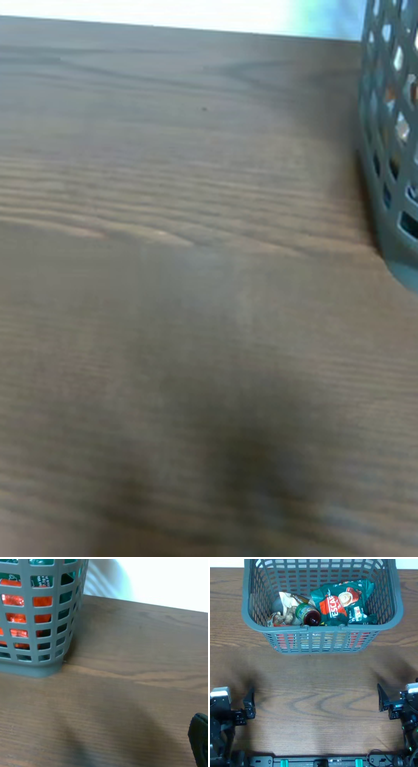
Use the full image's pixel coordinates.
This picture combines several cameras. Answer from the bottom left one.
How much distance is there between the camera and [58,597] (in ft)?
0.711

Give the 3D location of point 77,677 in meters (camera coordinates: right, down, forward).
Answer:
(-0.047, 0.024, 0.323)

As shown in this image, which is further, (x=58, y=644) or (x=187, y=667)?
(x=187, y=667)

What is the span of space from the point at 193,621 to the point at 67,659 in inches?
15.54

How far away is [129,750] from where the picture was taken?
0.794 feet

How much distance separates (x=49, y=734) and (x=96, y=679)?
12.3 cm

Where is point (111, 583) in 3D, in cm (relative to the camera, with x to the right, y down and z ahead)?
(2.1, -24.3, 57.3)

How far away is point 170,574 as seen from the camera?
547 mm

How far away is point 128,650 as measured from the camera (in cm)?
40.4

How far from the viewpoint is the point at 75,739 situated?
0.241m

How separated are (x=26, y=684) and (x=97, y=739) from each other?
142 mm

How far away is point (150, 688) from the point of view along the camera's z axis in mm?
329

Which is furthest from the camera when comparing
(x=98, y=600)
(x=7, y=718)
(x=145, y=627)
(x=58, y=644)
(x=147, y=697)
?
(x=98, y=600)

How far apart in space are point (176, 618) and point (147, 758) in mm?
421

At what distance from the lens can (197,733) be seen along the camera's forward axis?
91 mm

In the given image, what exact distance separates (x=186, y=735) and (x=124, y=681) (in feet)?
0.398

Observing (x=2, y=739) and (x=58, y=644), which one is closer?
(x=2, y=739)

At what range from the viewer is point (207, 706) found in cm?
31.9

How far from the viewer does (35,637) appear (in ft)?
0.787

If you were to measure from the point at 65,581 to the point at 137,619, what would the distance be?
316mm

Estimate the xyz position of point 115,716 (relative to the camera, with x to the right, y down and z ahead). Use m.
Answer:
(0.016, 0.078, 0.277)

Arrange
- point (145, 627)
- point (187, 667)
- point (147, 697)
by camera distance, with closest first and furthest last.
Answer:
point (147, 697) → point (187, 667) → point (145, 627)
